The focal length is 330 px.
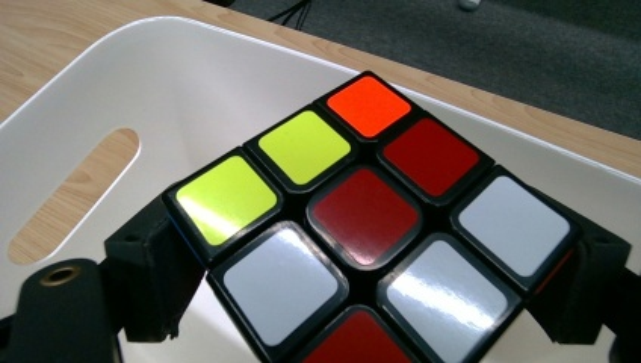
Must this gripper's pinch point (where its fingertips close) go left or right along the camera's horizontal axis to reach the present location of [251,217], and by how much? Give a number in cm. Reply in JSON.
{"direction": "left", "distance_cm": 2.3}

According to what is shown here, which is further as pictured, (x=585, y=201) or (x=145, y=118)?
(x=145, y=118)

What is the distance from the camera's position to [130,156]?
0.302 m

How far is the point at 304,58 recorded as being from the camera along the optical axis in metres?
0.138

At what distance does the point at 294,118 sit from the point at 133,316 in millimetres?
57

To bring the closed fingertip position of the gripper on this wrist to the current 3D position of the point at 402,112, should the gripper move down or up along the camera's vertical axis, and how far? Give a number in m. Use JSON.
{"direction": "up", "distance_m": 0.024}

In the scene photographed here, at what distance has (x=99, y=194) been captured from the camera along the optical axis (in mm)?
287

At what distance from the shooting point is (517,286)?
0.063 meters

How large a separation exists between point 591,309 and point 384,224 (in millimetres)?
48

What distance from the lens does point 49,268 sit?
0.064 metres

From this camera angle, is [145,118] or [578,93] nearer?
[145,118]

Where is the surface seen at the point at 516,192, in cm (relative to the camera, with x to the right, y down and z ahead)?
(4.4, 0.3, 7.3)

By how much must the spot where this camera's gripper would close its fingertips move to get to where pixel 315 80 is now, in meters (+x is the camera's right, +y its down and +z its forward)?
(-0.011, -0.051, 0.033)

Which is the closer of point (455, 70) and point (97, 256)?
point (97, 256)

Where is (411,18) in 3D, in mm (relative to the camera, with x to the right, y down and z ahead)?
(355, -625, 1261)

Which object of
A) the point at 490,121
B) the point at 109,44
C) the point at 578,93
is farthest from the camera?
the point at 578,93

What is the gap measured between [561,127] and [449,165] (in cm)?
28.1

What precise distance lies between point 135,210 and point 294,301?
0.186 m

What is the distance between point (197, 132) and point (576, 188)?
205 mm

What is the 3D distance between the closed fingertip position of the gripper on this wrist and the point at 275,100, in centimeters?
8.5

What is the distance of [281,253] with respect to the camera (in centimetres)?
6.6

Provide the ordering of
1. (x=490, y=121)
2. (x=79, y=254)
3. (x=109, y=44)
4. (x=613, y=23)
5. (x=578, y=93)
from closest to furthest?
1. (x=490, y=121)
2. (x=109, y=44)
3. (x=79, y=254)
4. (x=578, y=93)
5. (x=613, y=23)

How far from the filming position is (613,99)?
1067mm

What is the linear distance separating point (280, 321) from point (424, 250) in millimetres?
31

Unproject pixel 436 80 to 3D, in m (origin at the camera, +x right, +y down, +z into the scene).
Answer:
(0.111, -0.096, 0.313)

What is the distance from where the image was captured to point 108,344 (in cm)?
4.8

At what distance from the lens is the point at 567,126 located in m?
0.286
